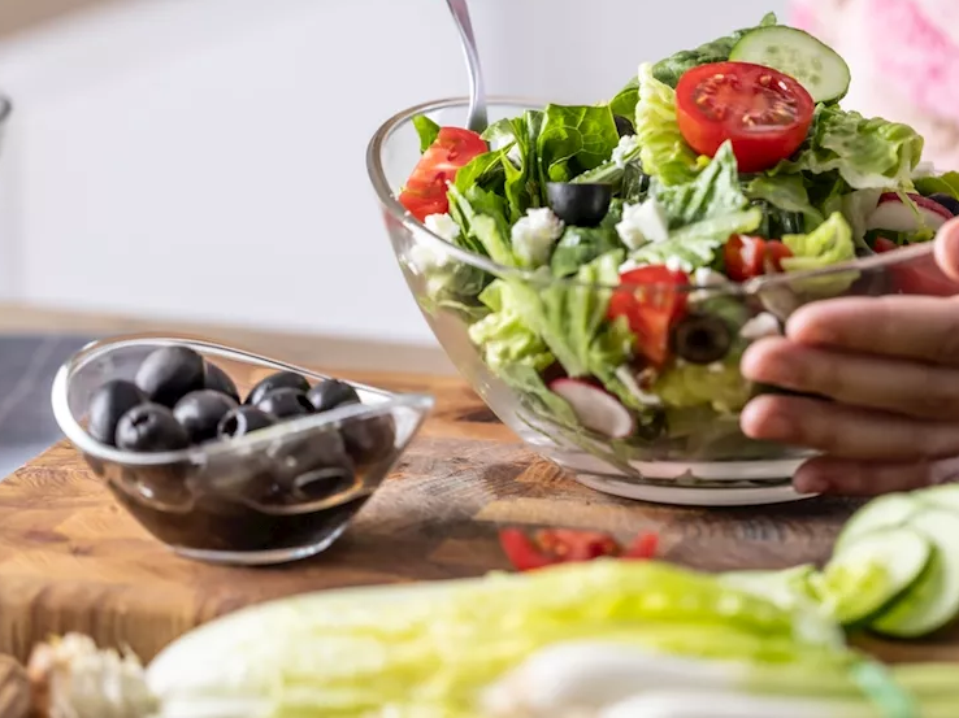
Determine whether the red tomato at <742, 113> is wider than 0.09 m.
nope
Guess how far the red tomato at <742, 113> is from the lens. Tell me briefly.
Looks like 1.085 m.
